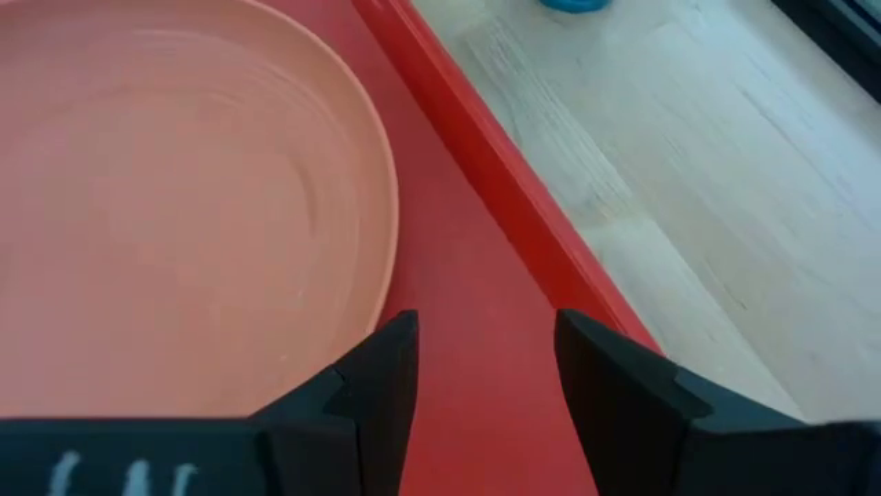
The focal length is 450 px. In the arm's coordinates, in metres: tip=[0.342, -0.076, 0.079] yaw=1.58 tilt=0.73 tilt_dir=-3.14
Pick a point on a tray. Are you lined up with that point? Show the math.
Tray: pixel (497, 266)
Going straight down, the gripper lands at: (466, 367)
Offset right in the picture ≈ 0.015 m
Offset up in the picture ≈ 0.045 m
Picture right, in the arm's axes = (cos(yaw), sin(yaw)) = (cos(1.58), sin(1.58)) = (-0.009, 1.000)
Picture up, in the arm's axes = (-sin(yaw), cos(yaw)) = (-1.000, -0.009)
Move = offset right * picture right + offset up * picture up = 0.015 * (-0.009, 1.000) + 0.045 * (-1.000, -0.009) = (-0.045, 0.015) m
Goal = tip + move = (0.342, -0.076) + (-0.045, 0.015) = (0.297, -0.061) m
Length of the move = sqrt((-0.045)^2 + 0.015^2) = 0.047 m
Lined up (within 0.02 m)? 0.047 >= 0.02, so no
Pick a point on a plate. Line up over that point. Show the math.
Plate: pixel (200, 183)
Going straight down, the gripper lands at: (466, 367)
Offset right in the picture ≈ -0.123 m
Offset up in the picture ≈ 0.081 m
Picture right, in the arm's axes = (cos(yaw), sin(yaw)) = (cos(1.58), sin(1.58)) = (-0.009, 1.000)
Picture up, in the arm's axes = (-sin(yaw), cos(yaw)) = (-1.000, -0.009)
Move = offset right * picture right + offset up * picture up = -0.123 * (-0.009, 1.000) + 0.081 * (-1.000, -0.009) = (-0.080, -0.124) m
Goal = tip + move = (0.342, -0.076) + (-0.080, -0.124) = (0.262, -0.200) m
Length of the move = sqrt((-0.080)^2 + (-0.124)^2) = 0.148 m
Lined up before the move (within 0.02 m)? 0.148 >= 0.02, so no
